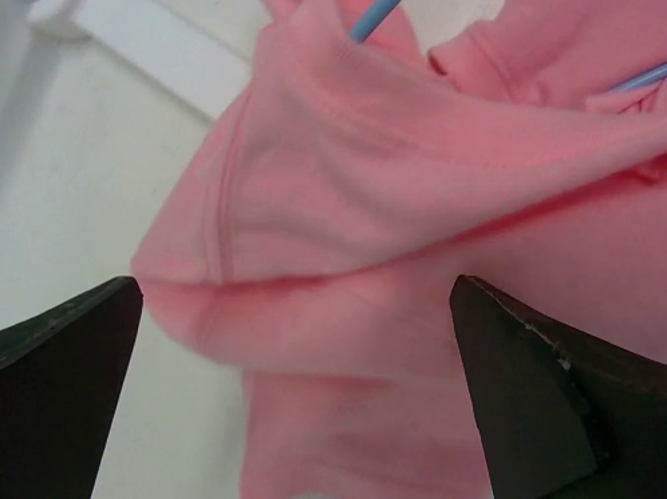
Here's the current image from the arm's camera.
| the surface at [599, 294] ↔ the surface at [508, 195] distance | 39 millimeters |
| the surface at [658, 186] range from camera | 132 millimeters |
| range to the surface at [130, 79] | 253 millimeters |
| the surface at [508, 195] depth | 124 millimeters |
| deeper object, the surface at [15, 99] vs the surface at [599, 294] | the surface at [15, 99] |
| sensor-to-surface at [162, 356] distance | 269 millimeters |
